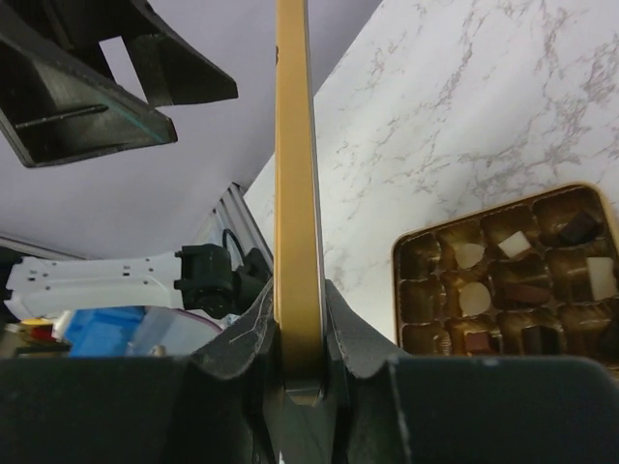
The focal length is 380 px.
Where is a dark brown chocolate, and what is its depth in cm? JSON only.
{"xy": [578, 231], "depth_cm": 29.4}
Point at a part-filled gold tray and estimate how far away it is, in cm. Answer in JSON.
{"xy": [515, 277], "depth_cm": 31.6}
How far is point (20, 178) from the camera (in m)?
0.65
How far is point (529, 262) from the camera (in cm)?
30.5
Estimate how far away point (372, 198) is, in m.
0.51
